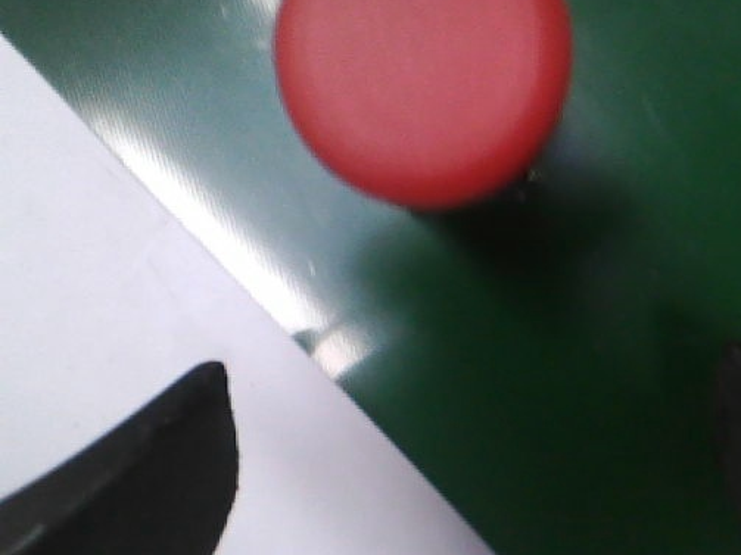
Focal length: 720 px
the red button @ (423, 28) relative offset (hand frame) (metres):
0.007 left / 0.063 up / 0.022 back
